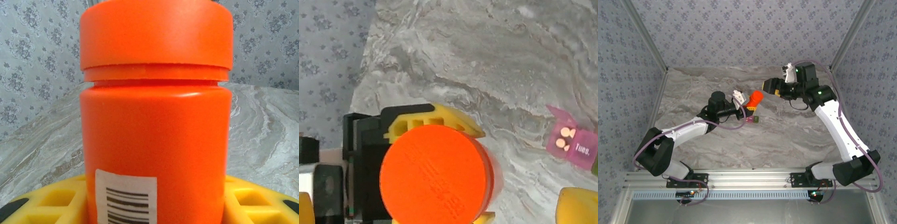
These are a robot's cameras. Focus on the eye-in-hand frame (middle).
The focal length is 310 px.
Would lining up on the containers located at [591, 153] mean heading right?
Yes
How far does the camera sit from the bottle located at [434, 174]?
13.9 cm
